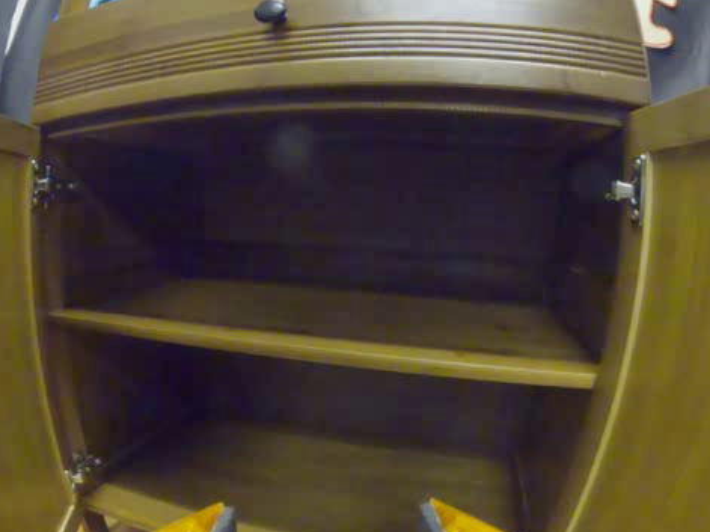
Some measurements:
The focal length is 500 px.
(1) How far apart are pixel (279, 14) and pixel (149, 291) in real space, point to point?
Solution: 0.403 meters
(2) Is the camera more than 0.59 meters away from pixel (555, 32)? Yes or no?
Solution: No
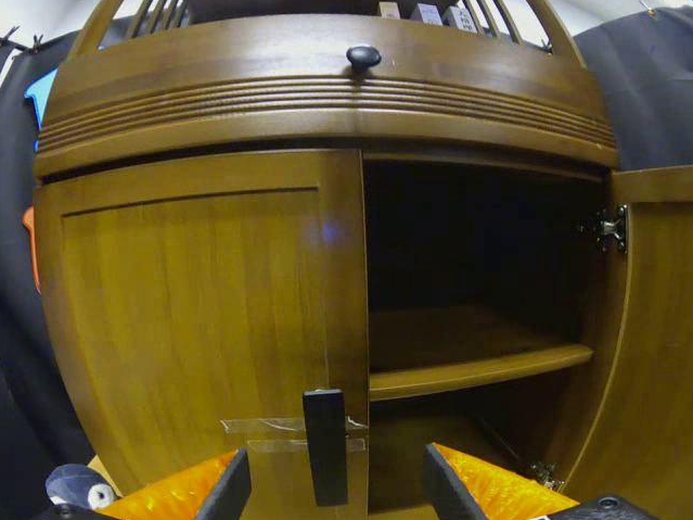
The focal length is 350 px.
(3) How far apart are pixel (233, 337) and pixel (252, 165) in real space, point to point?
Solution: 0.141 meters
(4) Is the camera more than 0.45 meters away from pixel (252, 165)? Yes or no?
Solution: No
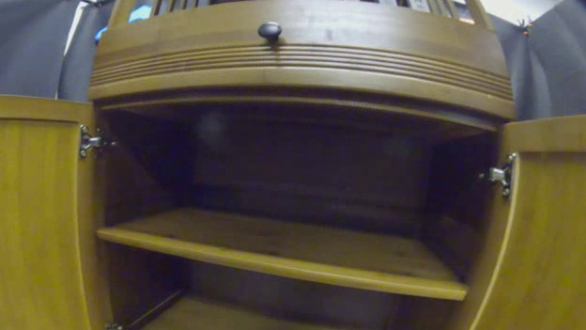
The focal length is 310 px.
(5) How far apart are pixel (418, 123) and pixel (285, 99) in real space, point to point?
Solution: 0.176 meters
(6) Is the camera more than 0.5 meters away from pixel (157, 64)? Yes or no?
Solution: No
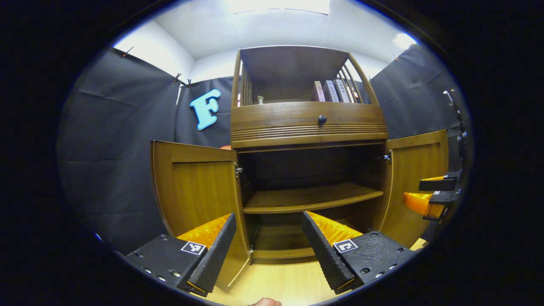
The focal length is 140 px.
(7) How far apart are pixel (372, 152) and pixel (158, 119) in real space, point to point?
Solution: 1.173 meters
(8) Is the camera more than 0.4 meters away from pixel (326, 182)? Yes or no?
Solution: Yes
